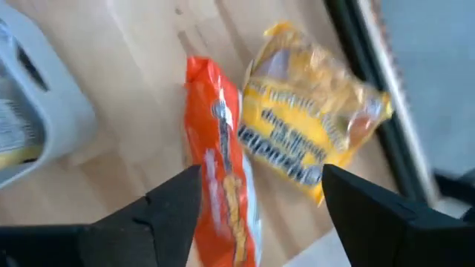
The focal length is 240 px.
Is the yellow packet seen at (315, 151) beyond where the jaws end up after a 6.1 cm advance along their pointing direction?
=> Yep.
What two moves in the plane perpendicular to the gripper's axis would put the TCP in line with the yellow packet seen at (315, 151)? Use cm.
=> right 5.2, down 3.2
